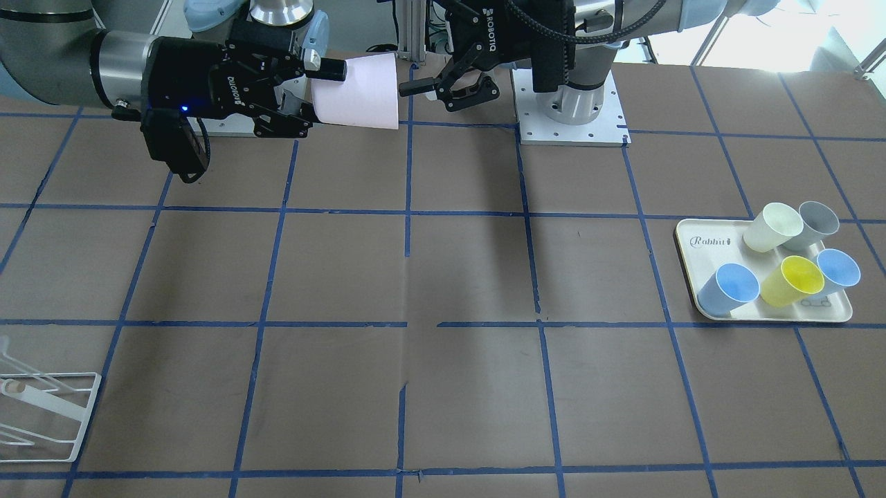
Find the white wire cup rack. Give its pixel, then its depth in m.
(42, 416), 0.744 m
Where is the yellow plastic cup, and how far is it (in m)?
(797, 277), 0.882 m
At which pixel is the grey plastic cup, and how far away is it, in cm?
(819, 223), 93.7 cm
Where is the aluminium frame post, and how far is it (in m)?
(412, 13), 1.087 m
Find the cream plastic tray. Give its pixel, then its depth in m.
(707, 245), 0.961 m
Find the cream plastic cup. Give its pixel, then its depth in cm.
(776, 223), 93.9 cm
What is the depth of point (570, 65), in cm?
41.6
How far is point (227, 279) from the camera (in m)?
0.88
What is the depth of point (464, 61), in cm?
48.4
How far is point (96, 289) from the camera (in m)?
0.86
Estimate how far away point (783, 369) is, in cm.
84.3
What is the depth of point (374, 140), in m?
1.06
